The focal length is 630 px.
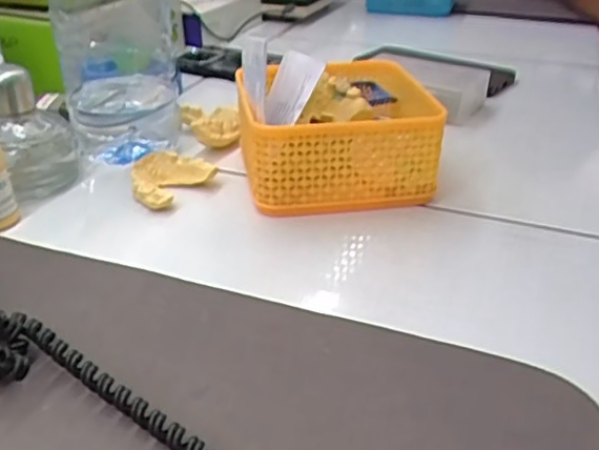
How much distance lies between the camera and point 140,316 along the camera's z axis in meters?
0.32

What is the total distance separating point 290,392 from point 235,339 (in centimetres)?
4.4

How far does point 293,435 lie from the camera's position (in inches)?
10.27

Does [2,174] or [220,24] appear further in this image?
[220,24]

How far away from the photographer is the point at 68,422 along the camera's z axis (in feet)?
0.87

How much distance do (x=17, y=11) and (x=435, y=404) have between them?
512 millimetres

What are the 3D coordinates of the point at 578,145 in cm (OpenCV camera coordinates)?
(46.9, -13.3, 106.1)

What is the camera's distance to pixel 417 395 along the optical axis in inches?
11.06

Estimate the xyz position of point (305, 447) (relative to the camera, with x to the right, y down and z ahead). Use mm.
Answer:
(2, 90, 256)

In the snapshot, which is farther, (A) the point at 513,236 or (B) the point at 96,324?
(A) the point at 513,236

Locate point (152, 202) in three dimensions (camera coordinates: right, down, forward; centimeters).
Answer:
(-9.8, -1.5, 42.2)

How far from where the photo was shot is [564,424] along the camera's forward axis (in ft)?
0.87

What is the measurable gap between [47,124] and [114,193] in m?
0.07

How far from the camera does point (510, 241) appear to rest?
397 mm

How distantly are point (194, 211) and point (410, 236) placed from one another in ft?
0.48

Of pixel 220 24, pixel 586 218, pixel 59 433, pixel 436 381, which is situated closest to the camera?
pixel 59 433

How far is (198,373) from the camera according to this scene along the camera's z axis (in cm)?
28.9

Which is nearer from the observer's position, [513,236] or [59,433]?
[59,433]

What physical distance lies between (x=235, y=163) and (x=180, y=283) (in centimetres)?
19.0

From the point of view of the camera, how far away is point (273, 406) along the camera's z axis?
0.899 ft

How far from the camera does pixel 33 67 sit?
58.5 cm

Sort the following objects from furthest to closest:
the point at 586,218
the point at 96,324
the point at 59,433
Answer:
the point at 586,218 > the point at 96,324 > the point at 59,433

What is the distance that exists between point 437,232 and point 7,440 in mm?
269
